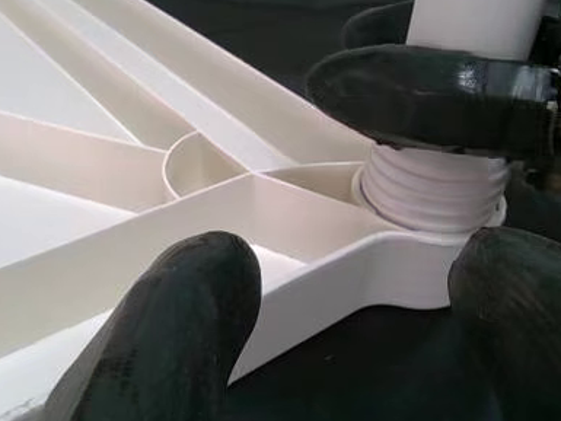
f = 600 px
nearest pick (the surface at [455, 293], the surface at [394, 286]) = surface at [455, 293]
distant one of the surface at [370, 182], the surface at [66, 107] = surface at [66, 107]
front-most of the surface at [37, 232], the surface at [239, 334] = surface at [239, 334]
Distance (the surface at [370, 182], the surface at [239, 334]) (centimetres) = 10.7
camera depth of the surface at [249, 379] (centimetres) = 17.1
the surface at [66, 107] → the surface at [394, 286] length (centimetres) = 17.9
